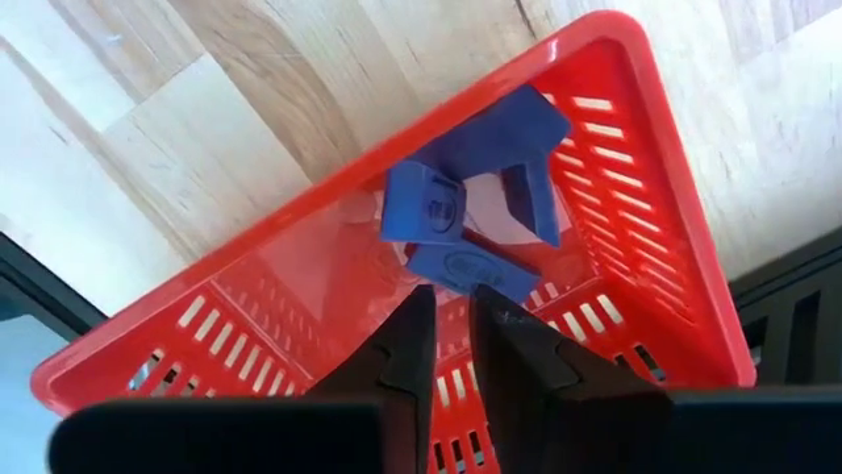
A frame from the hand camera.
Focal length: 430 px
<question>pointing at the red basket located at (632, 250): required horizontal and vertical move
(Unit: mm)</question>
<answer>Right: 45 mm, then up: 13 mm</answer>
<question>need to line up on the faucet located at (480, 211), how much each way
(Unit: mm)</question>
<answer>Not in frame</answer>
